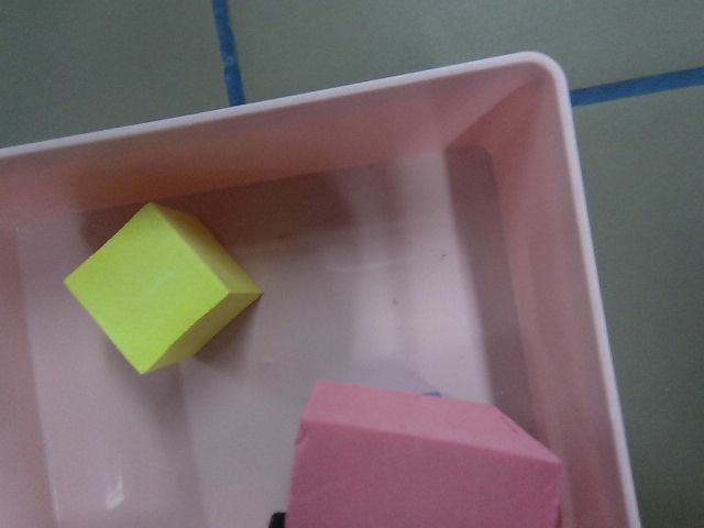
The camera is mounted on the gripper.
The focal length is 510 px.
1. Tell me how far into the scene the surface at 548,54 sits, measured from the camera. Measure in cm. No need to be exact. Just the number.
30
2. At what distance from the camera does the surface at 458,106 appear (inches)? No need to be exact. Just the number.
9
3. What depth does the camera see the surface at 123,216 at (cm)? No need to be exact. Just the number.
32
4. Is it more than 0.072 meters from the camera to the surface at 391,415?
Yes.
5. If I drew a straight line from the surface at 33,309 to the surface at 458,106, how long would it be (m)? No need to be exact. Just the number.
0.29
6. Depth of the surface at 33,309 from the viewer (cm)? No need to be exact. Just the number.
32
